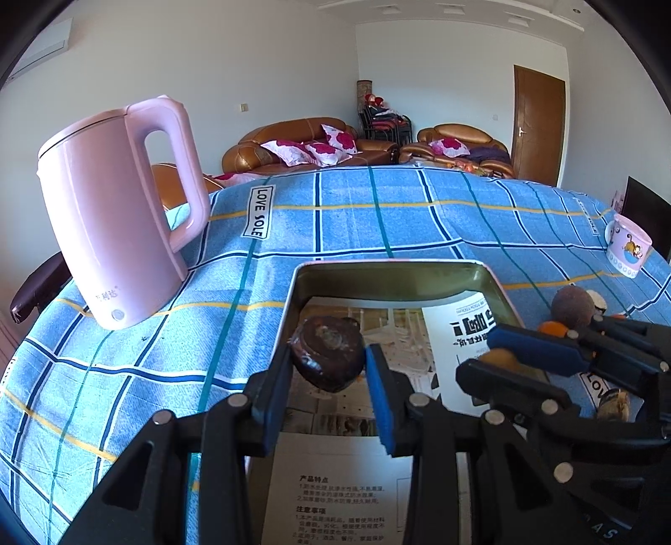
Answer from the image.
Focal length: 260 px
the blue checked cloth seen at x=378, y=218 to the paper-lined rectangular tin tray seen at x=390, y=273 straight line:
13.9 cm
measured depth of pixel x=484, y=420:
6.2 cm
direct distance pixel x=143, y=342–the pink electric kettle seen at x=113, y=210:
12.7 cm
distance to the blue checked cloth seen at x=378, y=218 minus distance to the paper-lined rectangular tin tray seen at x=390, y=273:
11.6 cm
